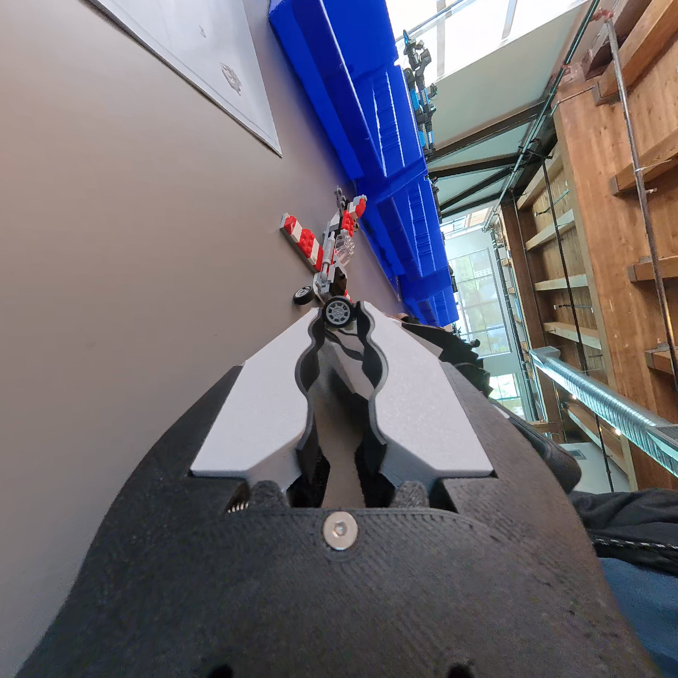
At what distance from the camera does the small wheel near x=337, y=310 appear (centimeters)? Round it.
14
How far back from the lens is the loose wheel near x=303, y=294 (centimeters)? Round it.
19
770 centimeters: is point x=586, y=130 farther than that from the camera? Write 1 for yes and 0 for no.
0
